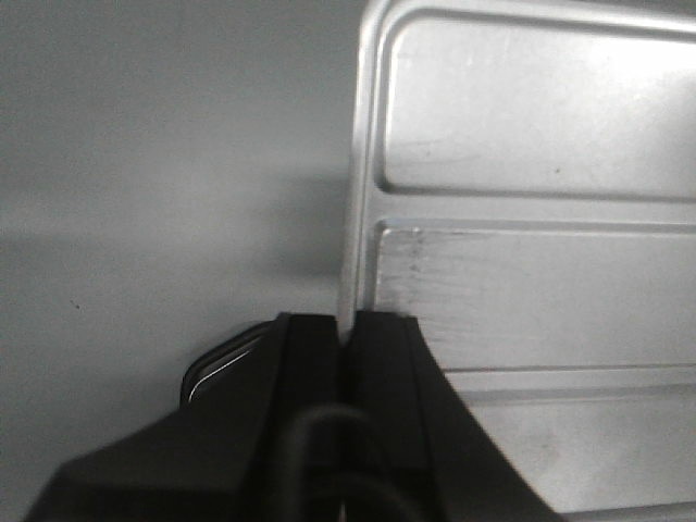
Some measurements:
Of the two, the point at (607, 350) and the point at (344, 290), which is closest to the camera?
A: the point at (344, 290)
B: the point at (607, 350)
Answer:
A
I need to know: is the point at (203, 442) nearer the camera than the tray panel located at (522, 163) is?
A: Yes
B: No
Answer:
A
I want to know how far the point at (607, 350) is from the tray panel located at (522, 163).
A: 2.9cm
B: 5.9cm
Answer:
B
